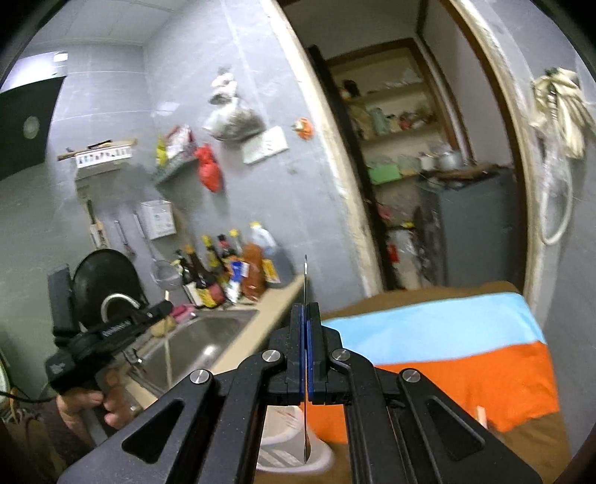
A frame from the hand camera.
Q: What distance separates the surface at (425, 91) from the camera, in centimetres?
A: The depth is 138.9 centimetres.
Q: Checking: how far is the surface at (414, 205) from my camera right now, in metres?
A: It's 1.792 metres away.
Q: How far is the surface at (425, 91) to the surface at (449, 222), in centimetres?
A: roughly 137.9 centimetres
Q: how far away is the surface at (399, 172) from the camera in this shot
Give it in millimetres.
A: Somewhere near 1632 millimetres.
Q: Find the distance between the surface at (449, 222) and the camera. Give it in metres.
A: 0.920 metres, roughly.
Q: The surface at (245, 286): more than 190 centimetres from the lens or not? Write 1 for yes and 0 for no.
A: 0
